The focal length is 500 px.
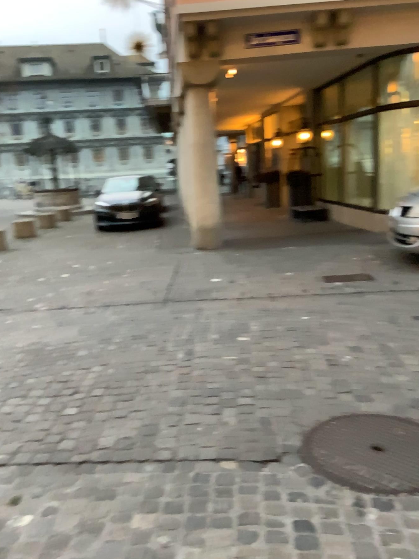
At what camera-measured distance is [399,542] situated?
1853mm

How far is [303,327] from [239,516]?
2303 millimetres

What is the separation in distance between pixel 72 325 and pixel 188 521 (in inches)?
114

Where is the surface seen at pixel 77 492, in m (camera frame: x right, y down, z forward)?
(-0.59, 0.95, 2.24)

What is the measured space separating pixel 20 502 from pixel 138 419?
803mm

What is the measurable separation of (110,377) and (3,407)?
0.69 meters

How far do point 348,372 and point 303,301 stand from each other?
5.47 ft

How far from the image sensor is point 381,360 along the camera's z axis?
11.2 feet

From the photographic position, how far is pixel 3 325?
473cm

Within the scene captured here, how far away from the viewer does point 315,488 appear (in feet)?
7.15

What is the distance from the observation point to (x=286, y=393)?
3.06 meters

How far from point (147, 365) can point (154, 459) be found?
1183 mm

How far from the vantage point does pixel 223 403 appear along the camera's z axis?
9.82ft

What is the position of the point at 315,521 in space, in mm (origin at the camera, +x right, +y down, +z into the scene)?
(410, 937, 1973)

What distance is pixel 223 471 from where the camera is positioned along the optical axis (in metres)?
2.34

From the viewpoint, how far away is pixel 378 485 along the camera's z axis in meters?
2.18

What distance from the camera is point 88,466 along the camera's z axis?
8.01 ft

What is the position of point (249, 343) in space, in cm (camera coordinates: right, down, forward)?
(30, 50, 388)
